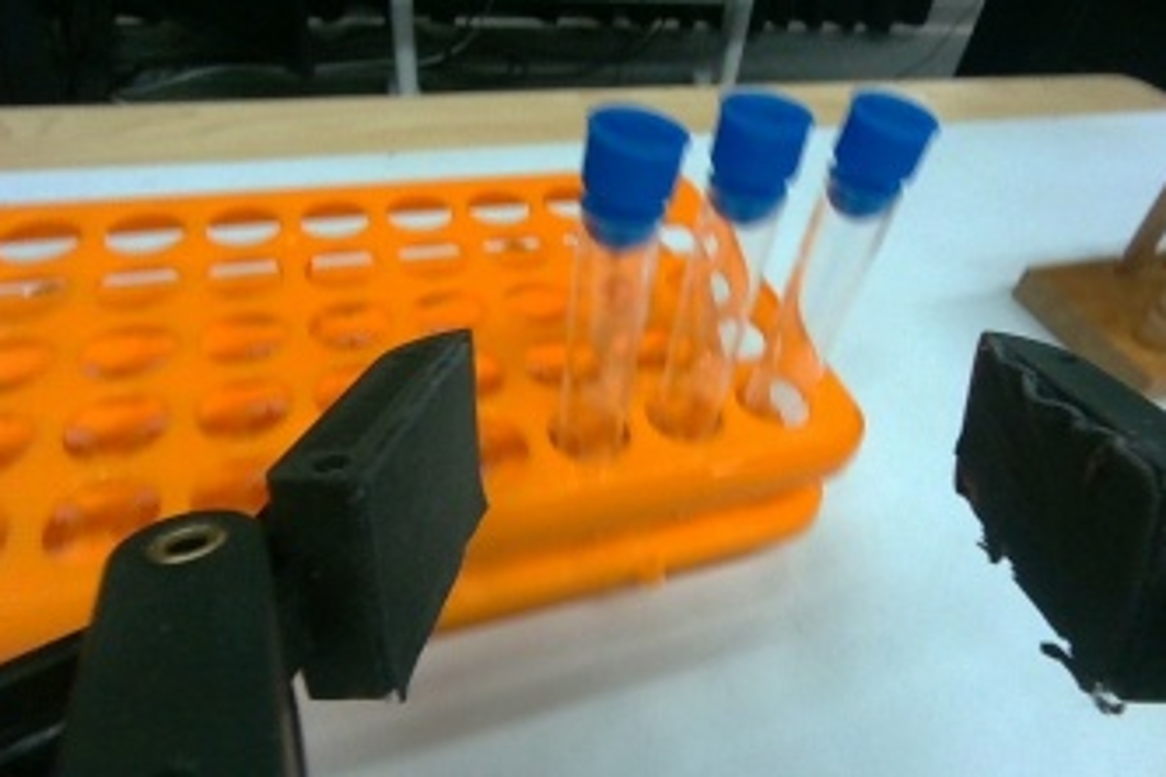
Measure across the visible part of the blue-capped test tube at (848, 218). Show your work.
True span: about 7.4 cm
Endpoints: (759, 415), (902, 99)
Apparent span = sqrt((902 - 759)^2 + (415 - 99)^2) = 347 px
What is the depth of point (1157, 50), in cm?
115.0
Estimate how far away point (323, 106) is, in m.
0.392
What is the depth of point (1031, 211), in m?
0.376
